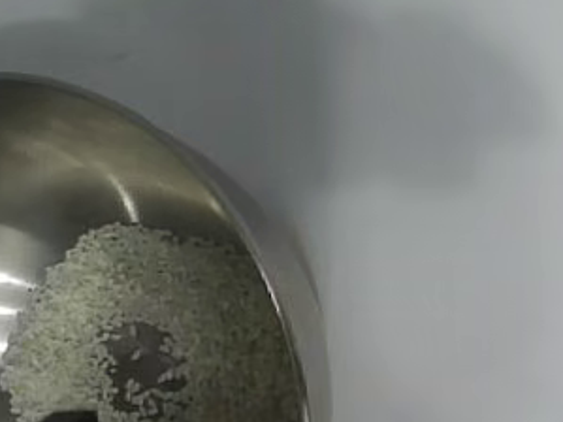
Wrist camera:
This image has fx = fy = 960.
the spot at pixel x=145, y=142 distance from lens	0.332 m
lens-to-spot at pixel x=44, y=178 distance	0.355 m
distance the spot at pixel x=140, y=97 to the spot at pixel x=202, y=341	0.095 m
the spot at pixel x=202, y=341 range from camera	0.358 m
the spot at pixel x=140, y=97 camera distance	0.370 m
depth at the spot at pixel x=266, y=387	0.346 m
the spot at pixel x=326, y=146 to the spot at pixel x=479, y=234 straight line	0.063 m
